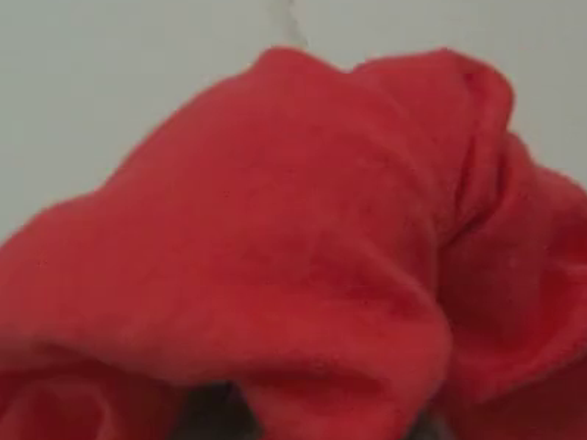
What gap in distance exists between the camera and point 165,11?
424 millimetres

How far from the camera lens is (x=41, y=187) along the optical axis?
0.427 m

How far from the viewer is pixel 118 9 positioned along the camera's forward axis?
42.1 centimetres

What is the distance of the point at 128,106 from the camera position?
1.393ft

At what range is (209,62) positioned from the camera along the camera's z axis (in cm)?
42.9

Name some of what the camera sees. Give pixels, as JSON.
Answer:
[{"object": "garment", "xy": [302, 284]}]

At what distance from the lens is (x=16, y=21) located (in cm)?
41.7

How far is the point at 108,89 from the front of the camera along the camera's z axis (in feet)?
1.389

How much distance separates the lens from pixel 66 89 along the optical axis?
0.422 m
